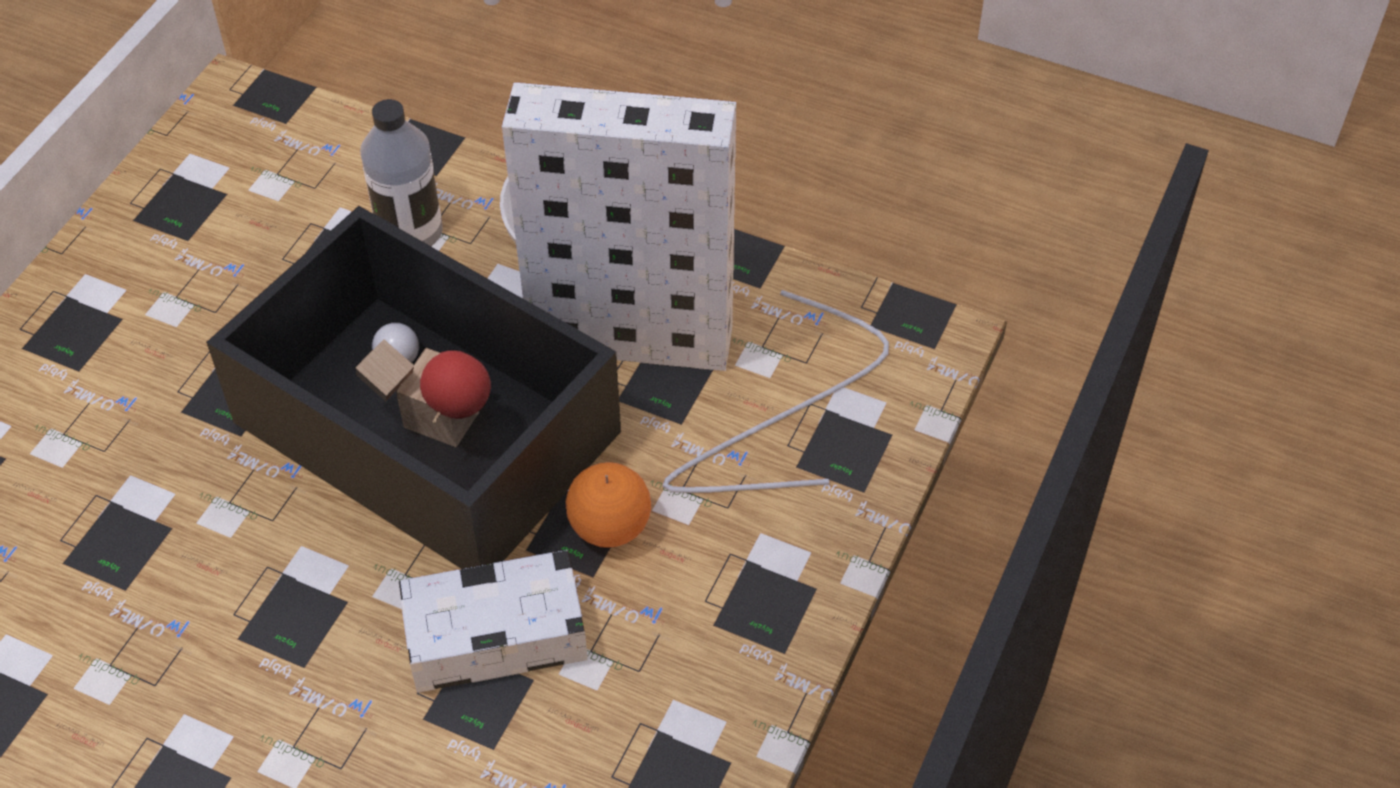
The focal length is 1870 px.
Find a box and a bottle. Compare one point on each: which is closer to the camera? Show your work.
Box: pixel (492, 621), depth ~ 155.1 cm
Bottle: pixel (401, 173), depth ~ 177.2 cm
Comparison: 155.1 < 177.2
Closer: box
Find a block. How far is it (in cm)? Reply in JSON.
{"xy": [384, 370], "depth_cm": 165.8}
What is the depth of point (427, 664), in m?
1.534
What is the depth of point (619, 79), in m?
2.959
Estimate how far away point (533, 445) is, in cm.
158.3
